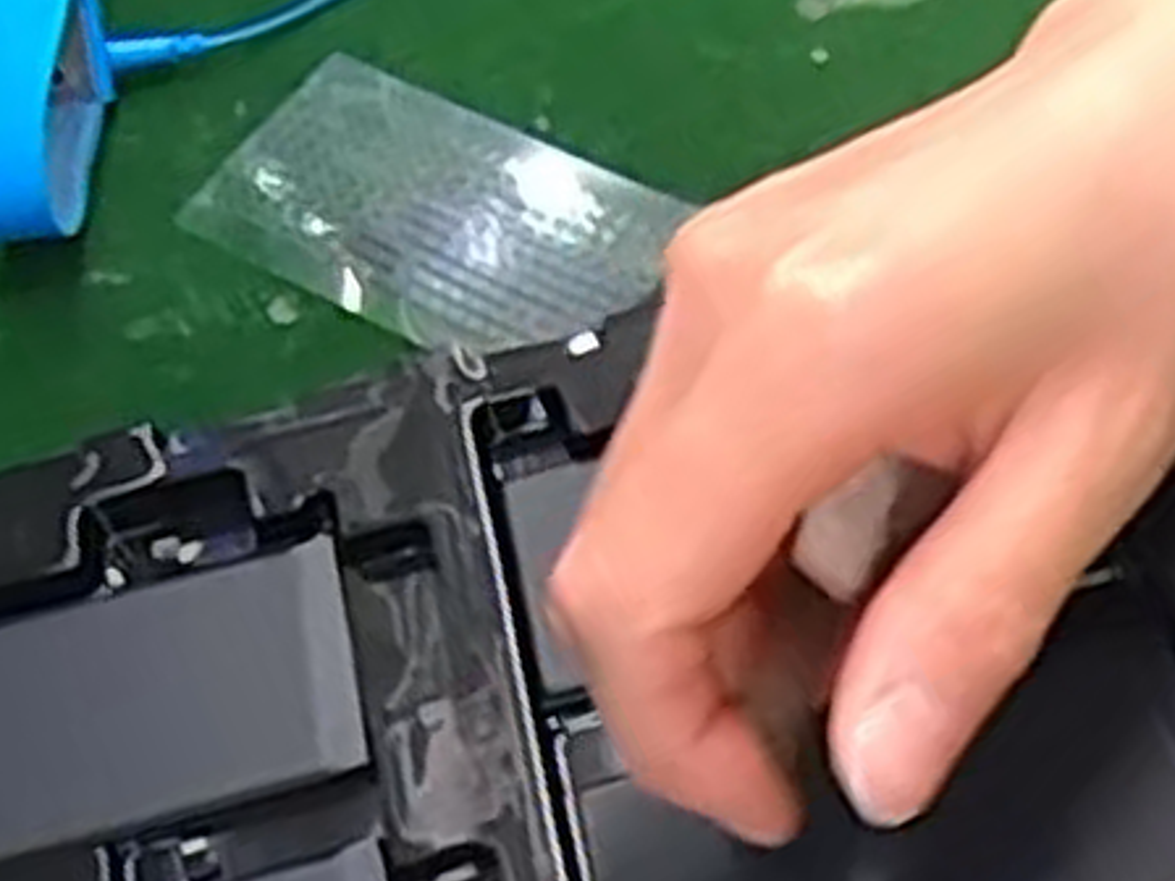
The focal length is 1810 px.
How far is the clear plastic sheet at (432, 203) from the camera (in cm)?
41.5
